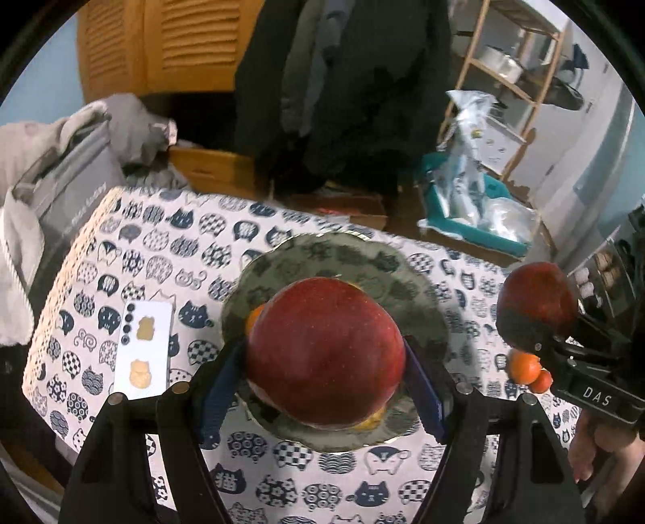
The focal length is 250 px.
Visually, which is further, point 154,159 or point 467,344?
point 154,159

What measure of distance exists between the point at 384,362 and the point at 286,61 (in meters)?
0.530

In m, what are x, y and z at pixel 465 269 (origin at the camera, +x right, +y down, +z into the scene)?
(0.241, -0.005, 0.363)

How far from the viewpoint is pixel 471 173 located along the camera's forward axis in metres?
0.470

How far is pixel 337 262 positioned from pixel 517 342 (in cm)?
25.1

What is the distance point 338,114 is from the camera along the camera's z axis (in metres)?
0.407

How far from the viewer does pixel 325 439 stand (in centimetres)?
18.9

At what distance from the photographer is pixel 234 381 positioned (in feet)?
0.294

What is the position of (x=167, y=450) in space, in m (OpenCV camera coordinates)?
(-0.041, 0.048, 0.044)

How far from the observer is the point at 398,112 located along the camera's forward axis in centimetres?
47.0

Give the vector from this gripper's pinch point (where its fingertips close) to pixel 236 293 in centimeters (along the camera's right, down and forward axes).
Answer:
(-9.2, -1.1, 13.1)

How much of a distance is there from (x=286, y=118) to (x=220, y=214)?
291 millimetres

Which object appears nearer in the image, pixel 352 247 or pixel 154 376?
pixel 154 376

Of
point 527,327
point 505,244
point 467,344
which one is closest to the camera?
point 527,327

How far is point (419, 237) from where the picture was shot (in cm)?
54.1

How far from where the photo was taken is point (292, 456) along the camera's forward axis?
0.208m

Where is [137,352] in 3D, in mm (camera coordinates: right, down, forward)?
(-217, 95, 223)

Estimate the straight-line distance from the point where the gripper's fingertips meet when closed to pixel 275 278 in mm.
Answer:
197

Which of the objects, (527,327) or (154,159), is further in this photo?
(154,159)

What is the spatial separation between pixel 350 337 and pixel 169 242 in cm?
32.4

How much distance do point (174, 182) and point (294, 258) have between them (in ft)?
2.089

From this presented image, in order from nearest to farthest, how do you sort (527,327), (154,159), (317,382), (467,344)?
(317,382) → (527,327) → (467,344) → (154,159)

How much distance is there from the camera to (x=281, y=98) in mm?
426

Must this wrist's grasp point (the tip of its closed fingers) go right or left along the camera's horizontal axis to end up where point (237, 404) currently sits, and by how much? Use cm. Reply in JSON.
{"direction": "left", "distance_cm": 9.1}

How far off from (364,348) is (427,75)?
0.570m

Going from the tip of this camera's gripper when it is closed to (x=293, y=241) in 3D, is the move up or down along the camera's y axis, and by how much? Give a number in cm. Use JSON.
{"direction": "up", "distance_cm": 7.6}

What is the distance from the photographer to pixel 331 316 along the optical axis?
0.088m
